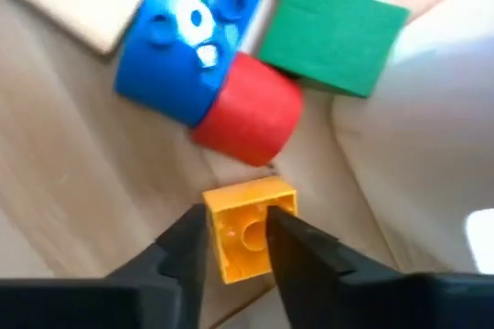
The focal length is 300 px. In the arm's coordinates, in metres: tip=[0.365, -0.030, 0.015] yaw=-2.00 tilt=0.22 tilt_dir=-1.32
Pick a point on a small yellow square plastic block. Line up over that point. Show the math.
Small yellow square plastic block: at (246, 227)
Spot straight below the gripper: (236, 214)
Gap right in the image ≈ 0.003 m
Gap up in the image ≈ -0.005 m
Image right, in the arm's axes = (cos(yaw), sin(yaw)) = (cos(-2.00), sin(-2.00)) = (-0.416, -0.909)
Image up, in the arm's axes = (-sin(yaw), cos(yaw)) = (0.909, -0.416)
Move = gap right × image right + gap up × image up = 0.003 × (-0.416, -0.909) + (-0.005) × (0.909, -0.416) = (-0.006, -0.001) m
Goal = tip + move = (0.365, -0.030) + (-0.006, -0.001) = (0.359, -0.031) m
Length of the move = √((-0.006)² + (-0.001)²) = 0.006 m
Lined up before the move (within 0.02 m)? 0.006 < 0.02, so yes
